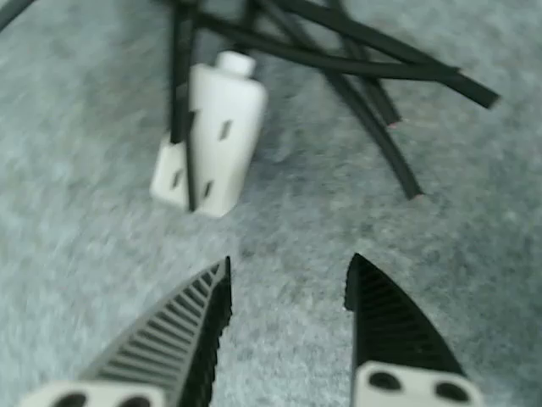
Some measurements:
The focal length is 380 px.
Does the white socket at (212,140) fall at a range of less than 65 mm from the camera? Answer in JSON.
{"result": false}
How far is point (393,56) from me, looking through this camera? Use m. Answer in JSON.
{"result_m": 0.131}
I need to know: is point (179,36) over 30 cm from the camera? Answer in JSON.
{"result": false}
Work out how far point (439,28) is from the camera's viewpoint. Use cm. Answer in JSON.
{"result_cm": 13.3}
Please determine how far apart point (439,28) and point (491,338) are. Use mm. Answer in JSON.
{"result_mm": 127}
